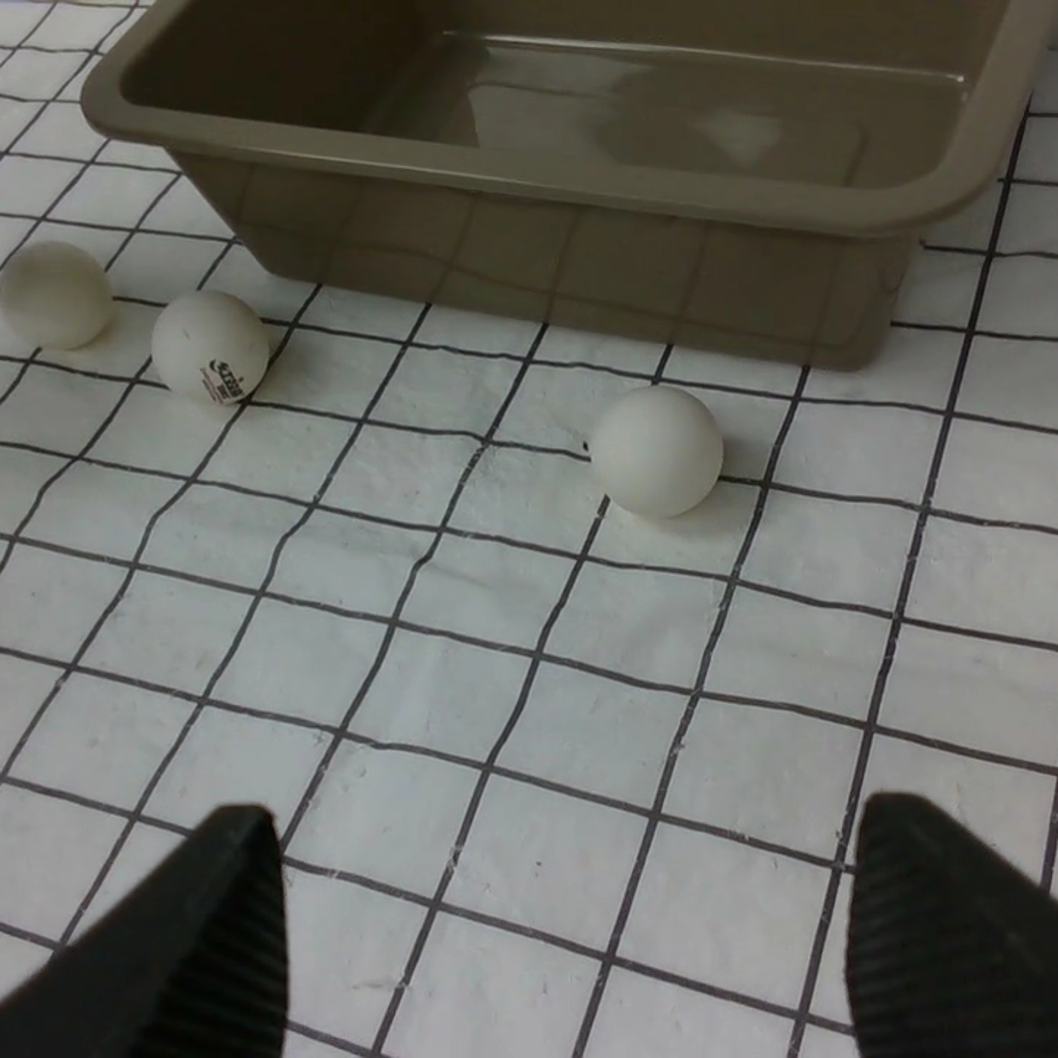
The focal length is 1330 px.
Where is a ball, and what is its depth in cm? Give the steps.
Position in the image: (657, 445)
Endpoints: (627, 393), (686, 510)
Size in pixels = sqrt((686 - 627)^2 + (510 - 393)^2) = 131 px
Real size ≈ 3.9 cm
Depth = focal length * real size / size in pixels = 1330 * 3.9 / 131 = 39.6 cm
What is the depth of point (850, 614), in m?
0.379
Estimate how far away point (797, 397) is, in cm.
43.6
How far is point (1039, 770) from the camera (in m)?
0.340
